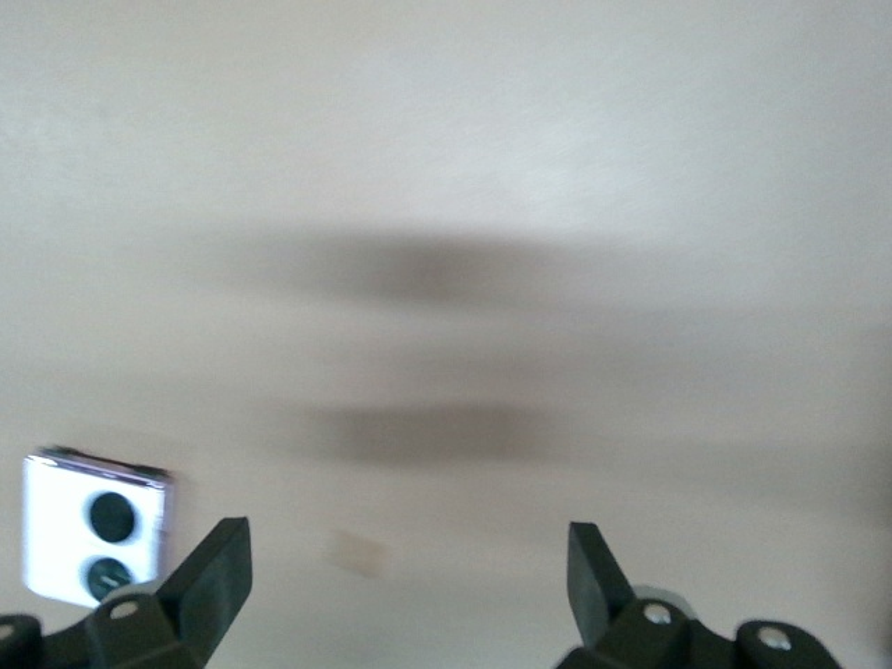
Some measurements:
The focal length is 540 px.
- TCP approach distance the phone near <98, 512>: 12.7 cm.
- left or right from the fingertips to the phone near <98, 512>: Left.
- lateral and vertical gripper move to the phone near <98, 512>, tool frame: Left: 18.2 cm, down: 5.2 cm.
